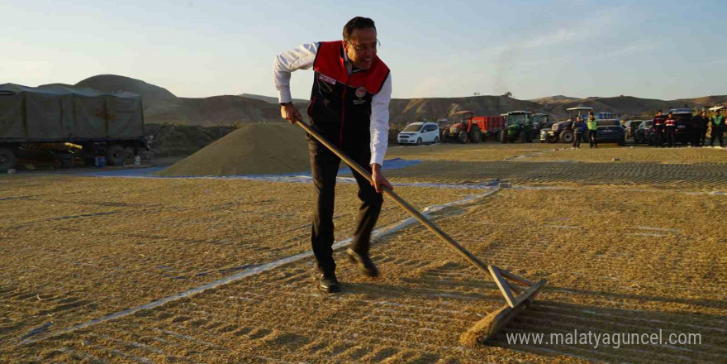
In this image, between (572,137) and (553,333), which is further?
(572,137)

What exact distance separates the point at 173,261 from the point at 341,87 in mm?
1986

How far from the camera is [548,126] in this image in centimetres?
3247

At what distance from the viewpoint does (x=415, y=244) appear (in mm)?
4738

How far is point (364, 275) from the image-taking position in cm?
377

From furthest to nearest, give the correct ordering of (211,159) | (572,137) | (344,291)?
(572,137)
(211,159)
(344,291)

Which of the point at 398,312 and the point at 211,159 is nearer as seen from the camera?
the point at 398,312

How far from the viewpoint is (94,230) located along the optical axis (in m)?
5.77

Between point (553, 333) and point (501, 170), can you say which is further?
point (501, 170)

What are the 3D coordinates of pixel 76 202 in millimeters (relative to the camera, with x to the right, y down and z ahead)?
(-4317, 304, 8297)

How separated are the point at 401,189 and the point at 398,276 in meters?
5.60

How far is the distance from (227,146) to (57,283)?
11.9 m

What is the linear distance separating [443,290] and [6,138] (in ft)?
60.3

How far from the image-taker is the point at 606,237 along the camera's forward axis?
16.0 ft

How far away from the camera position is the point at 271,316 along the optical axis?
3.00 m

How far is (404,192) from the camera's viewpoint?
8.80 metres

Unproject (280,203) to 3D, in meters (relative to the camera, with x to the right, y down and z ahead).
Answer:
(-1.17, 0.30, 7.75)

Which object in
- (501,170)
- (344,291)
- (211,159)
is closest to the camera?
(344,291)

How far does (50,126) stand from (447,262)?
18212 mm

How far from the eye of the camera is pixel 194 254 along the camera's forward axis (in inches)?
178

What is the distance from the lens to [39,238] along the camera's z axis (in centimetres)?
535

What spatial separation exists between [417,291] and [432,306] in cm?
29

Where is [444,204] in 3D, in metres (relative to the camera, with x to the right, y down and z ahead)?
(1.06, 0.30, 7.20)
